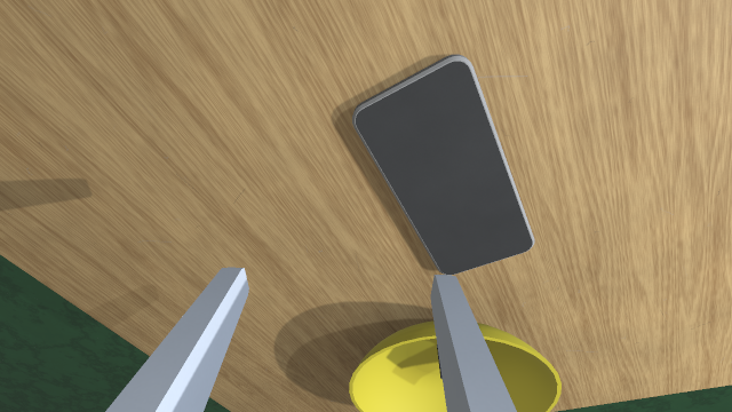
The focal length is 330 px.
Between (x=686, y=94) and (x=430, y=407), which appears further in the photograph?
(x=430, y=407)

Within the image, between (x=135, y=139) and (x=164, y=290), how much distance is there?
14.6 centimetres

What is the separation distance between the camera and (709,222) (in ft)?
0.703

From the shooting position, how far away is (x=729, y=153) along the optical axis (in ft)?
0.617

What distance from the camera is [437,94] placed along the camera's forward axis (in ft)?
0.565

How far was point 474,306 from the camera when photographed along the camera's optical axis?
0.275m

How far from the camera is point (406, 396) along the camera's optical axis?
0.332 metres

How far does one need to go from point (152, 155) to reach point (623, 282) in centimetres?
34.6

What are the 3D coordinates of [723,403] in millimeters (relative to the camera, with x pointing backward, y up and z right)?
(-1440, -861, 1559)

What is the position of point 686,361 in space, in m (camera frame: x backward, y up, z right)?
(-0.297, -0.139, 0.289)

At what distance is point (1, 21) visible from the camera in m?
0.174

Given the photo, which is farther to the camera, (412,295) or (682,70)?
(412,295)

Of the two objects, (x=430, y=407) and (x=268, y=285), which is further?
(x=430, y=407)

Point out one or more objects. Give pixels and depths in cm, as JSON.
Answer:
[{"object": "bowl", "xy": [422, 386], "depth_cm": 33.5}, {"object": "phone", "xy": [446, 166], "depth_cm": 19.5}]

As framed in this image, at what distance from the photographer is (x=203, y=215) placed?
240 millimetres

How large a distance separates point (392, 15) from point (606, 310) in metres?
0.275

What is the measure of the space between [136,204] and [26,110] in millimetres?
80

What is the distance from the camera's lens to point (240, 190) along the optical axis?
225mm
